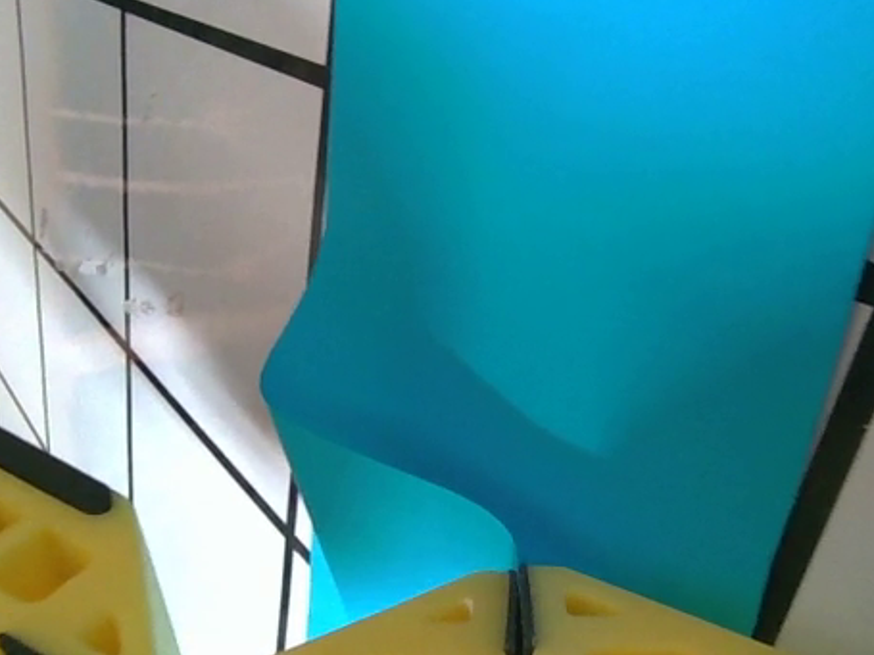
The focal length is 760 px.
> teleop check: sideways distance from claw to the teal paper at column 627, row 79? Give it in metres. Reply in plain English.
The left/right gap between the gripper fingers and the teal paper at column 627, row 79 measures 0.012 meters to the right.
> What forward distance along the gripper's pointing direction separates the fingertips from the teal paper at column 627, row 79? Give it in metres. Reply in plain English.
Along the tool axis, the teal paper at column 627, row 79 sits beyond the tool tip by 0.023 meters.
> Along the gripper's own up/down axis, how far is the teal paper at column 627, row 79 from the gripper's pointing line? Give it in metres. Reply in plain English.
The vertical component of the teal paper at column 627, row 79's offset from the gripper axis, in the wrist image, is 0.059 meters up.
